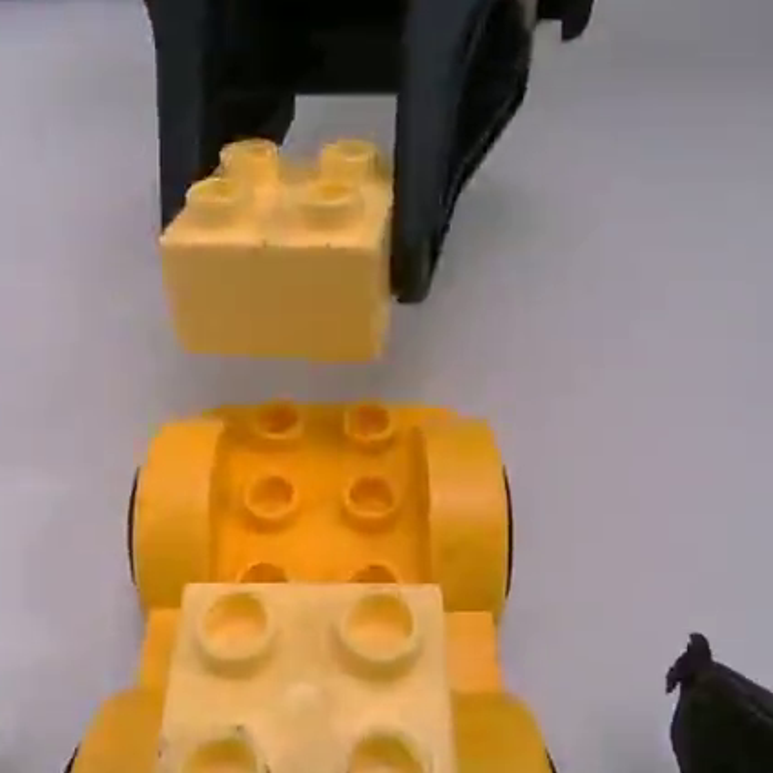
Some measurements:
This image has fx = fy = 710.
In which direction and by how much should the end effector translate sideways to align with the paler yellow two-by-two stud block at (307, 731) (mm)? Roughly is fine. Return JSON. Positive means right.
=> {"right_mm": -2}
